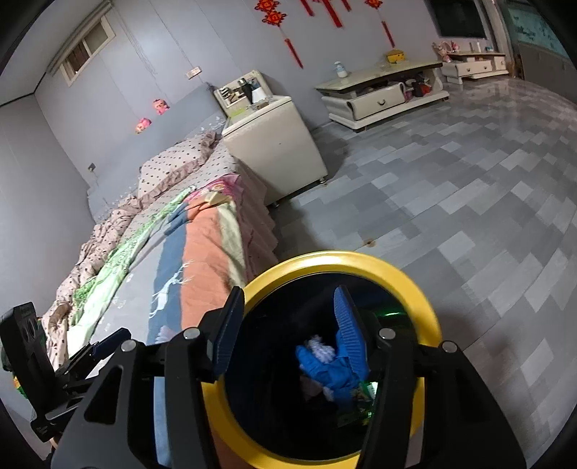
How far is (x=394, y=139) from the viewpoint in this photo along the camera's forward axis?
1.428 meters

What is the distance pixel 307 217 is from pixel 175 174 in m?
1.080

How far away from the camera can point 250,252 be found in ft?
1.770

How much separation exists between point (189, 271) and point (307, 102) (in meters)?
2.245

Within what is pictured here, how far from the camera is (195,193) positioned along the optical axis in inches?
35.31

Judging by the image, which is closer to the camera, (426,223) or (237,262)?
(237,262)

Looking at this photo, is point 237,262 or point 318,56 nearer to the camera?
point 237,262

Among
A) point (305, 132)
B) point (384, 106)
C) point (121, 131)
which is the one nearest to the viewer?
point (305, 132)

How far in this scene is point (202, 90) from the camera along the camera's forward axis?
5.436 ft

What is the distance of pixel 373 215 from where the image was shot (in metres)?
1.034

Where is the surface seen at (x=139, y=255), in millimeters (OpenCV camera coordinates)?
(-602, 87, 740)

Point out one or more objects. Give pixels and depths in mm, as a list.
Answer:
- pale crumpled wad [319,348]: 342 mm
- blue glove [332,368]: 316 mm

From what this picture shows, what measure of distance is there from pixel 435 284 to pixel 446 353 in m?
0.765

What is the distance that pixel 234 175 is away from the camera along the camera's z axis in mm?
912

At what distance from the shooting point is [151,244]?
29.04 inches

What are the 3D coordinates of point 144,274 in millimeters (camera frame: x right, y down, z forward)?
(-477, 131, 604)

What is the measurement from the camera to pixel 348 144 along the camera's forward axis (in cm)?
166.5

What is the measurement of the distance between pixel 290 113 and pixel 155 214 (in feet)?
3.423
